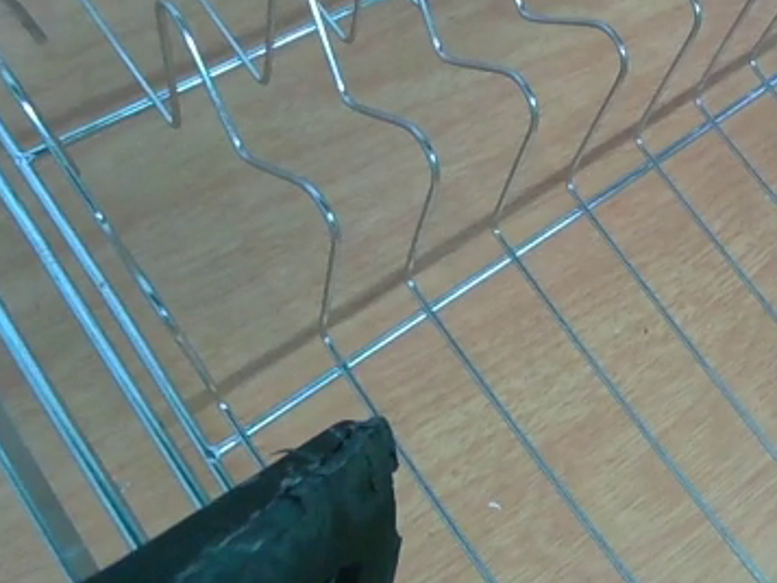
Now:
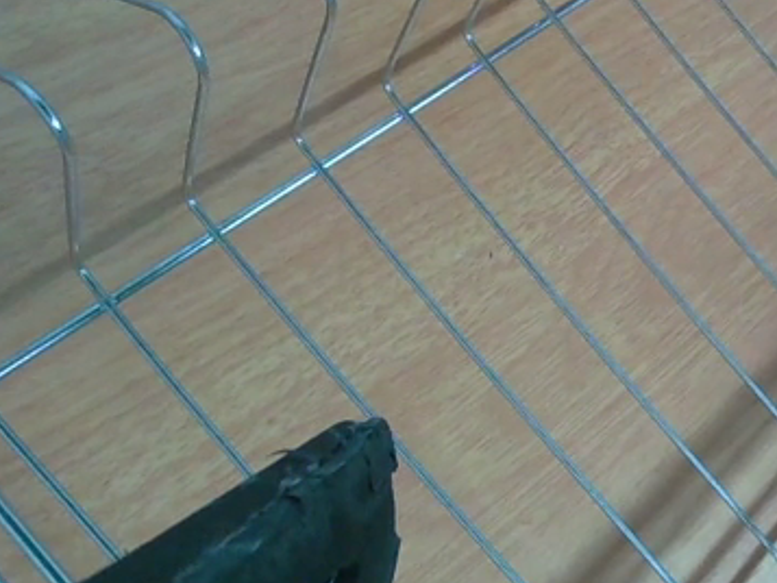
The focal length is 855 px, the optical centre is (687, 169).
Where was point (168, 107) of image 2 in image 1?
[383, 195]
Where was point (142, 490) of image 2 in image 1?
hidden
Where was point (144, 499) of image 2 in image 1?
hidden
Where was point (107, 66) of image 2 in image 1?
[338, 161]
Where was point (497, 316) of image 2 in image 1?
[653, 386]
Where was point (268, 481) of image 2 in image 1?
on the gripper
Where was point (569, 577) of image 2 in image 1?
out of view
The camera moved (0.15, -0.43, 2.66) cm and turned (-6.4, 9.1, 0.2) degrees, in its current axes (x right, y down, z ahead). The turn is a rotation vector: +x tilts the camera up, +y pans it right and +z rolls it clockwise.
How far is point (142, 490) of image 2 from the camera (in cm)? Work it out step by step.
Match in image 1: hidden, so can't triangulate
Estimated depth ≈ 22.0 cm
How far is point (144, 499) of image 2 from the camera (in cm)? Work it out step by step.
Match in image 1: hidden, so can't triangulate
Estimated depth ≈ 22.0 cm
